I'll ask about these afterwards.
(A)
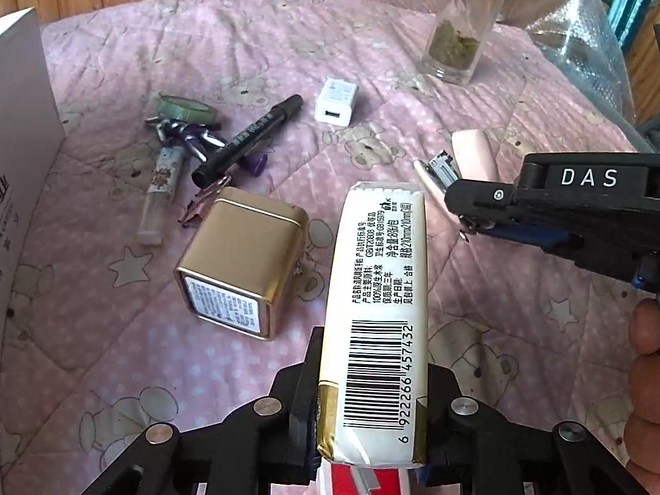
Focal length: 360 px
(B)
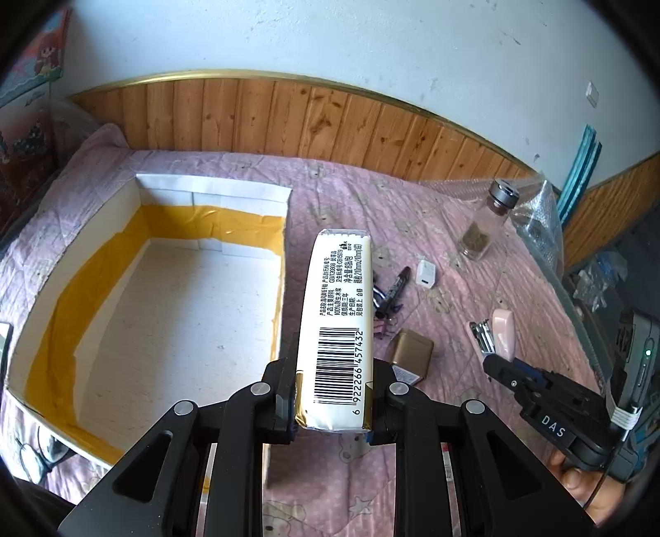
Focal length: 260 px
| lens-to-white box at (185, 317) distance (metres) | 0.269 |
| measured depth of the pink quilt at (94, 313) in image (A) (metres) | 0.148 |
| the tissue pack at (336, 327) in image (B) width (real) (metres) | 0.023 |
